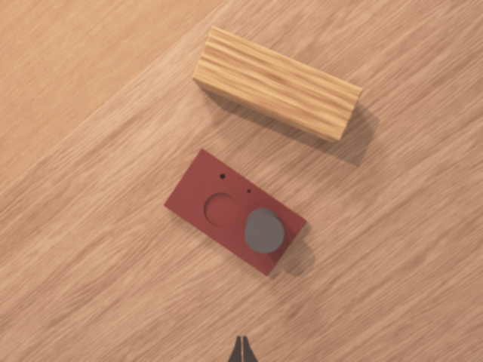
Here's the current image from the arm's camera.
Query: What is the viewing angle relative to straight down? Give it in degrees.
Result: 5°
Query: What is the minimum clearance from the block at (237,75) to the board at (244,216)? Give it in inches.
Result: 2.3 in
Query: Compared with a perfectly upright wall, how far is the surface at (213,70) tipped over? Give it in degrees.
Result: 90°
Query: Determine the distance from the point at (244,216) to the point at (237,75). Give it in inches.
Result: 5.5 in
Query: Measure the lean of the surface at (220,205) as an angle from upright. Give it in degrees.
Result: 90°
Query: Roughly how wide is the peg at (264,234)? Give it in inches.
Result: 1.4 in
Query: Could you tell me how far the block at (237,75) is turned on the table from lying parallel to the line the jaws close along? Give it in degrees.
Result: 24°
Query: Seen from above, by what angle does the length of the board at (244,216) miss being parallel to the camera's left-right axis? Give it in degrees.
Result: 35°
